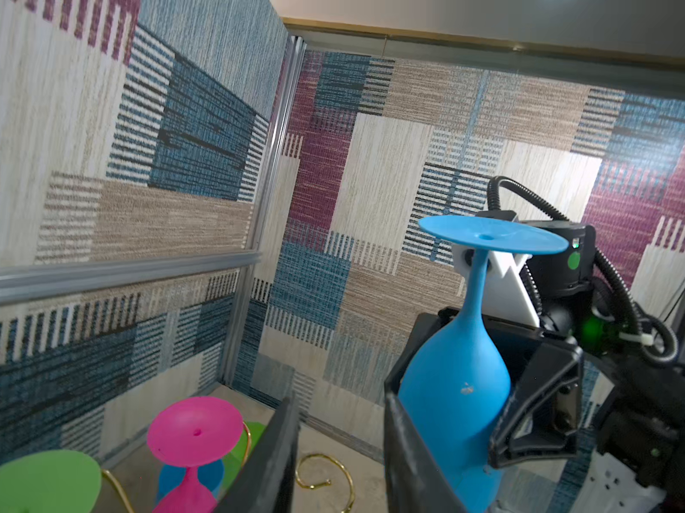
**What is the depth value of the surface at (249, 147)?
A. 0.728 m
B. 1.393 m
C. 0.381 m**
A.

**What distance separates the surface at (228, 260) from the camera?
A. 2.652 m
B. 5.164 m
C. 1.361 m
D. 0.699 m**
D.

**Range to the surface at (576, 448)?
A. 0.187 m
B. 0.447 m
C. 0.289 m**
A.

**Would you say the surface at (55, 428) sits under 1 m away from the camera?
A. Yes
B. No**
A.

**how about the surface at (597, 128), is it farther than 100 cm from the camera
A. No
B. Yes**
A.

